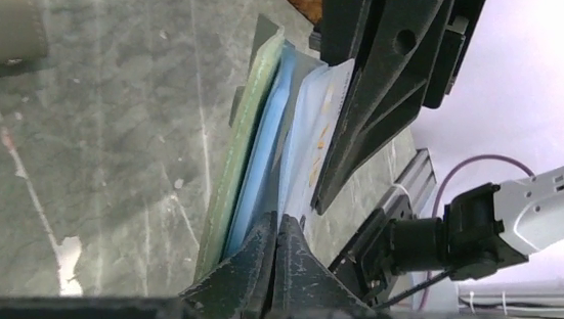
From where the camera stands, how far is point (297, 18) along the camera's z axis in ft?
1.453

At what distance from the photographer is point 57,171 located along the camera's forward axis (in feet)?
0.691

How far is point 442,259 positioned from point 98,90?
1.288ft

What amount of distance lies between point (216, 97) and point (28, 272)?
0.169 metres

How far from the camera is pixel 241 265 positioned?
0.318ft

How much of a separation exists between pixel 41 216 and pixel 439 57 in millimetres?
194

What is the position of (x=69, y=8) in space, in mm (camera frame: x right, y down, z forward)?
(-109, -77, 231)

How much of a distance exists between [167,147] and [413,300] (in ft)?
1.445

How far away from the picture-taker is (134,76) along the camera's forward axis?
259 millimetres

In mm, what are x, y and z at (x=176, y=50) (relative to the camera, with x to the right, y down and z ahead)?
(-68, -71, 292)

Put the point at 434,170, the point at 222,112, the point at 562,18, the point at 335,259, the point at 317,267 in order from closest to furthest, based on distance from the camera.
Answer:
the point at 317,267 < the point at 222,112 < the point at 335,259 < the point at 562,18 < the point at 434,170

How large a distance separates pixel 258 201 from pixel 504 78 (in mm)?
662

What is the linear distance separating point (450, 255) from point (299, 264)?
41.3 cm

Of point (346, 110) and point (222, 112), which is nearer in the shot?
point (346, 110)

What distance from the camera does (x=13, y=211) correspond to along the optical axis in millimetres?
191

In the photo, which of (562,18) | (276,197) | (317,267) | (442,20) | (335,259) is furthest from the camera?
(562,18)

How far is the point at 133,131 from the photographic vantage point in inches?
9.89

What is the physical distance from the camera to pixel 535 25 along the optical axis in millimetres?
630

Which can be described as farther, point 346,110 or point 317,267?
point 346,110

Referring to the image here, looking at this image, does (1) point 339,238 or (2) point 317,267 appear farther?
(1) point 339,238

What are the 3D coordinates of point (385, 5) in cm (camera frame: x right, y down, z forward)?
(3.9, -5.8, 16.5)

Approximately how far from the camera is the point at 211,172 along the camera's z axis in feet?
0.977

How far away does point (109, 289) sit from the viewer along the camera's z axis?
0.221 meters
